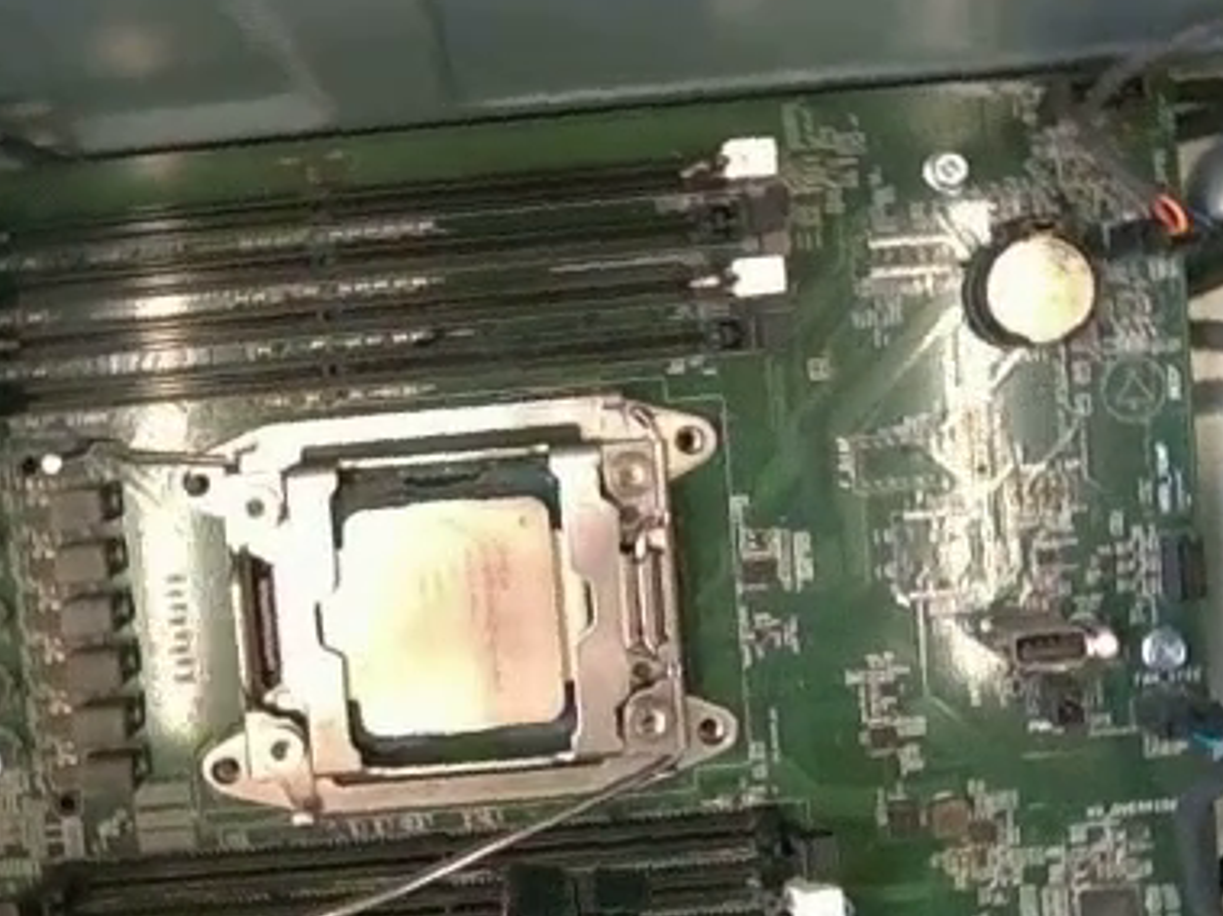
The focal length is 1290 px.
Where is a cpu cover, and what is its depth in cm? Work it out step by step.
Pixel: (301, 604)
Opposite edges: (239, 621), (677, 591)
Apparent span = √((677 − 239)² + (621 − 591)²) = 439 px
True span ≈ 8.2 cm
Distance from the camera = focal length × true span / apparent span = 1290 × 8.2 / 439 = 24.1 cm
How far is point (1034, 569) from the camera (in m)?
0.244
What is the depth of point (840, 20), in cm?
19.8
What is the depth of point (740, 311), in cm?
23.4
